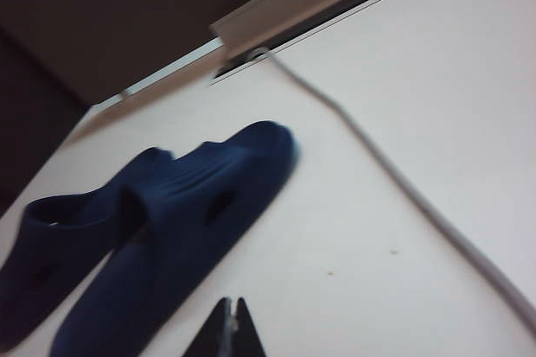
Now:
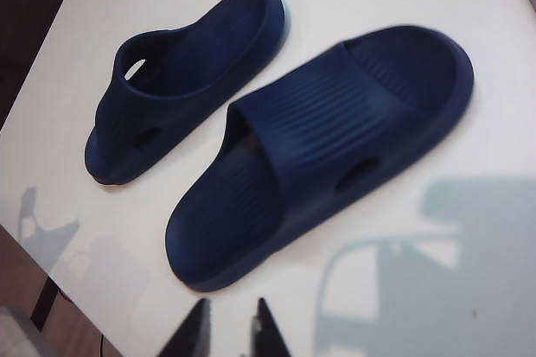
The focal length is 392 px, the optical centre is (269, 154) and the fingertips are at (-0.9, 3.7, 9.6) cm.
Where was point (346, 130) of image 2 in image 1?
[209, 173]
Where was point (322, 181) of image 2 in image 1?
[192, 208]
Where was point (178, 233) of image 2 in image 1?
[64, 341]
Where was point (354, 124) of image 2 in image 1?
[215, 168]
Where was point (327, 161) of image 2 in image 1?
[194, 190]
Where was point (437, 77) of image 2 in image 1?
[269, 138]
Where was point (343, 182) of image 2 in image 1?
[215, 220]
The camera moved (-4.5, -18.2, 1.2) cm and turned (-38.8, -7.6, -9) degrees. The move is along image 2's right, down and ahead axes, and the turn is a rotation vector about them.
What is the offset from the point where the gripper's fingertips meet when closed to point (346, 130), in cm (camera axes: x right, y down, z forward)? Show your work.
Same point in image 1: (209, 173)
Lens distortion: small
Corrected for the turn = (209, 173) rotated by (38.8, 7.6, 9) degrees = (278, -137)
Parallax in y = -137 - 130 = -267 px
Pixels from centre = -137 - 154 = -291 px
Depth = (focal length * move down - pixels from centre * move ahead) / parallax = (392 * (-18.2) - (-291) * 1.2) / (-267) = (-7134.4 - (-349.2)) / (-267) = -6785.2 / (-267) = 25.4 cm
Right of the camera = (x - centre x) * depth / focal length = (346 - 269) * 25.4 / 392 = 5.0 cm
Down from the camera = (y - centre y) * depth / focal length = (130 - 154) * 25.4 / 392 = -1.6 cm
From the fingertips = (right, down, depth) - fingertips = (5.0, -1.6, 25.4) - (-0.9, 3.7, 9.6) = (5.9, -5.3, 15.8) cm
Between the fingers? no
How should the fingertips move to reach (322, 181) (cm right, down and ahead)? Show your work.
Same point in image 1: (192, 208)
Lens distortion: small
Corrected for the turn = (192, 208) rotated by (38.8, 7.6, 9) degrees = (254, -90)
Parallax in y = -90 - 181 = -271 px
Pixels from centre = -90 - 154 = -244 px
Depth = (focal length * move down - pixels from centre * move ahead) / parallax = (392 * (-18.2) - (-244) * 1.2) / (-271) = (-7134.4 - (-292.8)) / (-271) = -6841.6 / (-271) = 25.2 cm
Right of the camera = (x - centre x) * depth / focal length = (322 - 269) * 25.2 / 392 = 3.4 cm
Down from the camera = (y - centre y) * depth / focal length = (181 - 154) * 25.2 / 392 = 1.7 cm
From the fingertips = (right, down, depth) - fingertips = (3.4, 1.7, 25.2) - (-0.9, 3.7, 9.6) = (4.3, -2.0, 15.6) cm
Between the fingers? no
